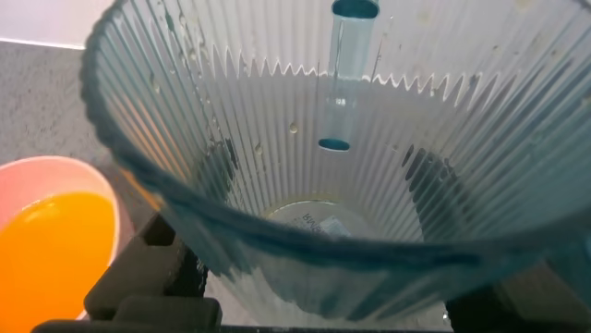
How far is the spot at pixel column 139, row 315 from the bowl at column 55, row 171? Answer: ~9.0 inches
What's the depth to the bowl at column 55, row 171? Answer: Roughly 9.0 inches from the viewpoint.
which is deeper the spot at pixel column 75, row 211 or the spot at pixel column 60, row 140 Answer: The spot at pixel column 60, row 140.
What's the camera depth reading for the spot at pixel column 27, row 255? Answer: Somewhere near 9.4 inches.
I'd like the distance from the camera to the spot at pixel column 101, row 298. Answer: 2.6 inches from the camera.
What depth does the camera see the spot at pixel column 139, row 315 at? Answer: 2.4 inches from the camera.
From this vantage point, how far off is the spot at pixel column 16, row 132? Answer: Depth: 12.9 inches.
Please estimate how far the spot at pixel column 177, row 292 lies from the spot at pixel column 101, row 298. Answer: Estimated: 0.6 inches.
